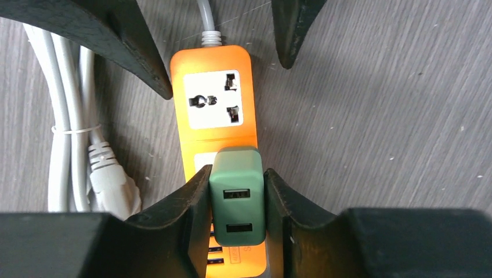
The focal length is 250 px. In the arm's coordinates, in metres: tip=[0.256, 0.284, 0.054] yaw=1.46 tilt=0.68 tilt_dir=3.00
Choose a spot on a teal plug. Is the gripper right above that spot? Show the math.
Teal plug: at (236, 175)
Going straight down, the gripper lands at: (237, 172)
Gap right in the picture ≈ -0.001 m
Gap up in the picture ≈ 0.010 m
Picture right, in the arm's axes = (cos(yaw), sin(yaw)) = (cos(1.46), sin(1.46)) = (0.111, 0.994)
Picture up, in the arm's axes = (-sin(yaw), cos(yaw)) = (-0.994, 0.111)
Move = gap right * picture right + gap up * picture up = -0.001 * (0.111, 0.994) + 0.010 * (-0.994, 0.111) = (-0.010, 0.000) m
Target = tip + move = (0.256, 0.284) + (-0.010, 0.000) = (0.246, 0.284) m
Length of the move = sqrt((-0.010)^2 + 0.000^2) = 0.010 m
Lined up (within 0.02 m)? 0.010 < 0.02, so yes
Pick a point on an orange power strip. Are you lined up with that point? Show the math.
Orange power strip: at (210, 69)
Going straight down, the gripper lands at: (237, 172)
Gap right in the picture ≈ -0.016 m
Gap up in the picture ≈ 0.060 m
Picture right, in the arm's axes = (cos(yaw), sin(yaw)) = (cos(1.46), sin(1.46)) = (0.111, 0.994)
Picture up, in the arm's axes = (-sin(yaw), cos(yaw)) = (-0.994, 0.111)
Move = gap right * picture right + gap up * picture up = -0.016 * (0.111, 0.994) + 0.060 * (-0.994, 0.111) = (-0.061, -0.009) m
Target = tip + move = (0.256, 0.284) + (-0.061, -0.009) = (0.195, 0.275) m
Length of the move = sqrt((-0.061)^2 + (-0.009)^2) = 0.062 m
Lined up (within 0.02 m)? 0.062 >= 0.02, so no
